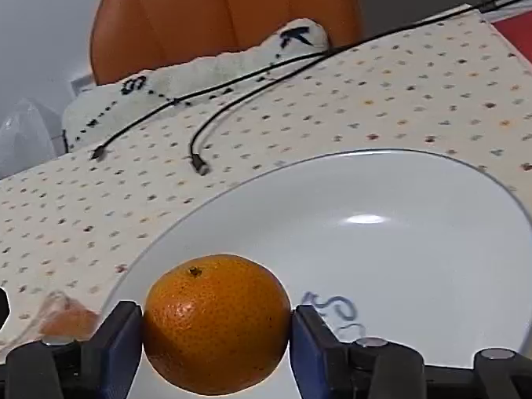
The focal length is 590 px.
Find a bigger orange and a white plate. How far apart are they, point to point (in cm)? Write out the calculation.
Bigger orange: pixel (217, 314), depth ≈ 12.7 cm
White plate: pixel (409, 247), depth ≈ 28.2 cm
Gap across the image ≈ 9.5 cm
Depth gap = 28.2 - 12.7 = 15.5 cm
Distance = √(gap across the image² + depth gap²) = √(9.5² + 15.5²) = 18.2 cm
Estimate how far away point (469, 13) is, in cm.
52.4
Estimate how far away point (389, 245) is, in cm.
29.0
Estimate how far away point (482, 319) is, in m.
0.218
